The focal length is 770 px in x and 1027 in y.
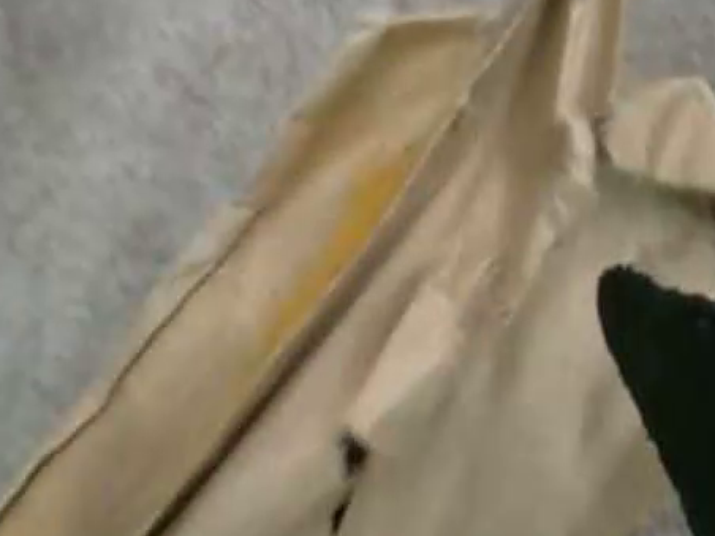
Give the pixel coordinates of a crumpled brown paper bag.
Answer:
[356, 416]

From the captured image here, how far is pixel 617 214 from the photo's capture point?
170 mm

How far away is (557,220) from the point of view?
6.52 inches

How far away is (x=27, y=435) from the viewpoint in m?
0.186

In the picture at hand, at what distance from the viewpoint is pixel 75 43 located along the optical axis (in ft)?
0.747

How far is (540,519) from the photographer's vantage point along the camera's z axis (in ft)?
0.540

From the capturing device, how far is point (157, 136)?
0.707 ft

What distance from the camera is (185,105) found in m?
0.219

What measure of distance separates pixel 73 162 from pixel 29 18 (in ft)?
0.153

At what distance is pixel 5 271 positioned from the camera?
0.664 feet

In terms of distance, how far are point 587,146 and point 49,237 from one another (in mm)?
138

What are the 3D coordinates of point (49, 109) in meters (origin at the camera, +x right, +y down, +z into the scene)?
(-0.092, -0.036, 0.220)

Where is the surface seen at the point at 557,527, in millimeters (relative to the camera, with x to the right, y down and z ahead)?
(40, 40, 165)
